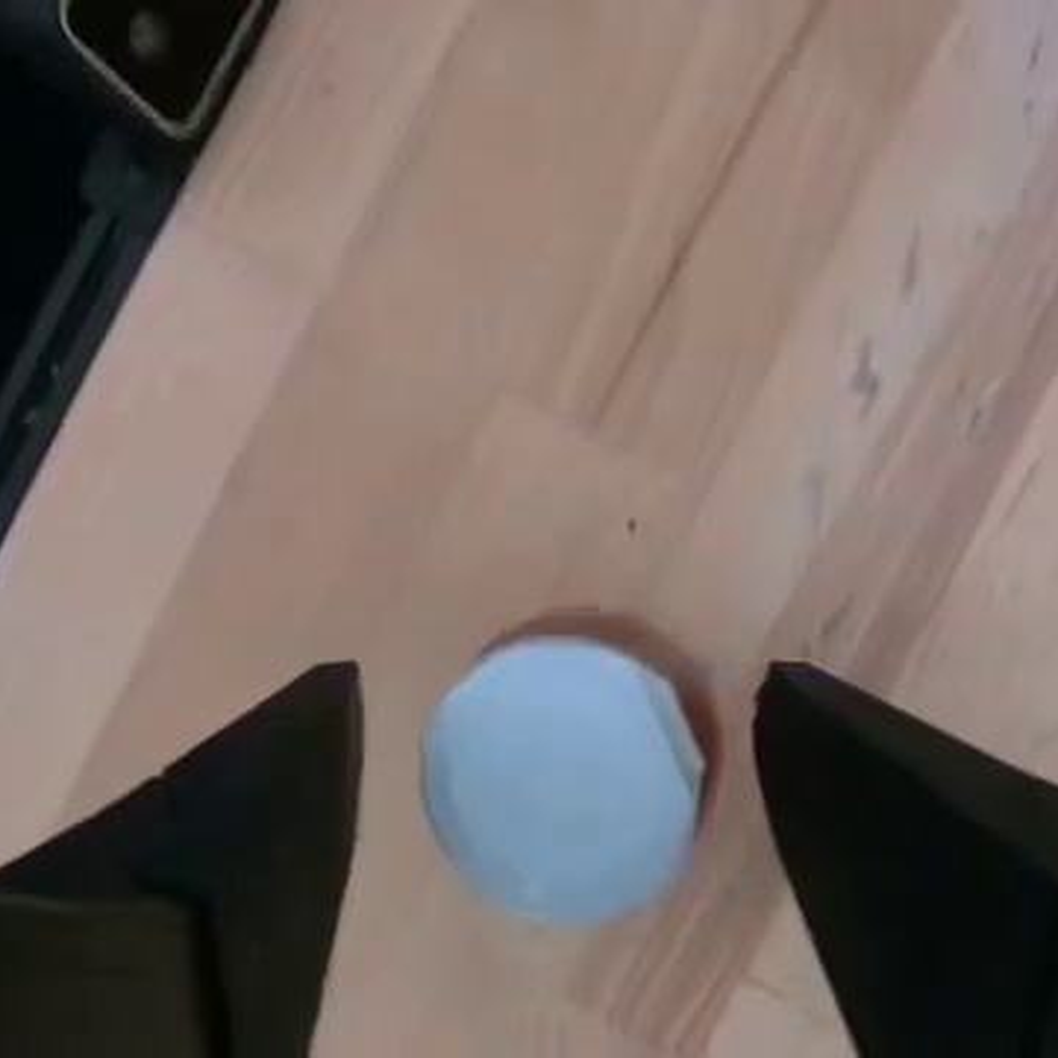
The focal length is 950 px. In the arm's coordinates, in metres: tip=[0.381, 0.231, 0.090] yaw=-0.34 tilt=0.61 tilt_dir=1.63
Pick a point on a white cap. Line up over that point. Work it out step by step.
White cap: pixel (565, 765)
Where the gripper would land: (556, 687)
Offset right in the image: about 0.004 m
Offset up in the image: about -0.008 m
Image right, in the arm's axes = (cos(yaw), sin(yaw)) = (cos(-0.34), sin(-0.34)) = (0.943, -0.333)
Image up, in the arm's axes = (-sin(yaw), cos(yaw)) = (0.333, 0.943)
Move = offset right * image right + offset up * image up = 0.004 * (0.943, -0.333) + (-0.008) * (0.333, 0.943) = (0.001, -0.009) m
New position = tip + move = (0.381, 0.231) + (0.001, -0.009) = (0.382, 0.222) m
Length of the move = sqrt(0.001^2 + (-0.009)^2) = 0.009 m
Lined up before moving (within 0.02 m)? 0.009 < 0.02, so yes
